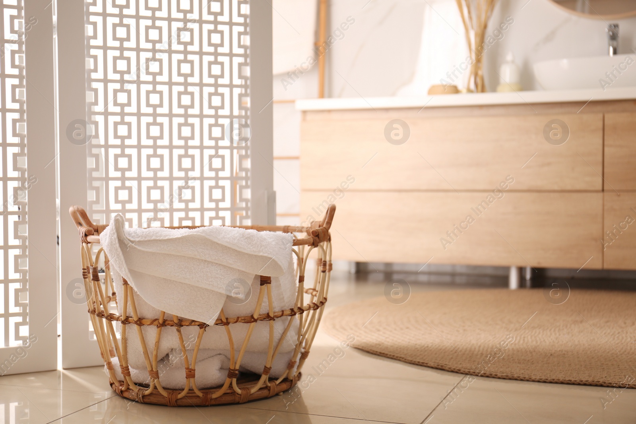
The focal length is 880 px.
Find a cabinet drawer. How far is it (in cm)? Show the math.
Position in the image: (474, 239)
Opposite edges: (303, 219), (598, 232)
Size in the image = sqrt((598 - 303)^2 + (232 - 219)^2) = 295 px
Physical size ≈ 102.5 cm
Depth = focal length * physical size / size in the image = 880 * 102.5 / 295 = 305.8 cm
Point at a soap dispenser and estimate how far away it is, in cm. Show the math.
Position in the image: (509, 76)
Opposite edges: (508, 91), (510, 51)
Size in the image = sqrt((510 - 508)^2 + (91 - 51)^2) = 40 px
Physical size ≈ 15.3 cm
Depth = focal length * physical size / size in the image = 880 * 15.3 / 40 = 336.6 cm
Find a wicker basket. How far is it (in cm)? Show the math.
Position in the image: (233, 380)
Opposite edges: (94, 330), (321, 315)
Size in the image = sqrt((321 - 94)^2 + (330 - 315)^2) = 227 px
Physical size ≈ 45.6 cm
Depth = focal length * physical size / size in the image = 880 * 45.6 / 227 = 176.8 cm
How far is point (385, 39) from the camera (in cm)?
372.9
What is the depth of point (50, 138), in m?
2.011
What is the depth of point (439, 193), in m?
3.063
